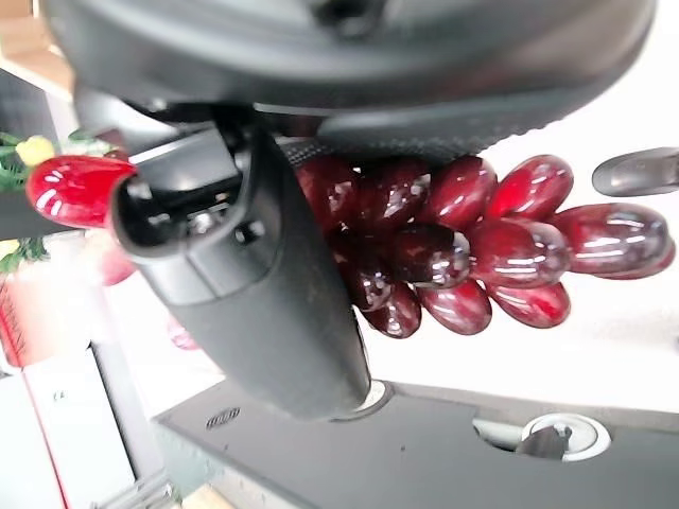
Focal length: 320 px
The distance between the camera and the point at (245, 373) comes out to 6.7 cm.
Seen from the camera, the point at (611, 308) lies at a depth of 51.9 cm.
Given the point at (350, 141) and the point at (389, 41), the farther one from the lens is the point at (350, 141).
The estimated depth of the point at (647, 222) from the camera is 8.9 cm.
The point at (255, 293) lies at roughly 5.5 cm from the camera.
Seen from the camera, the point at (341, 141) lies at a depth of 6.8 cm.
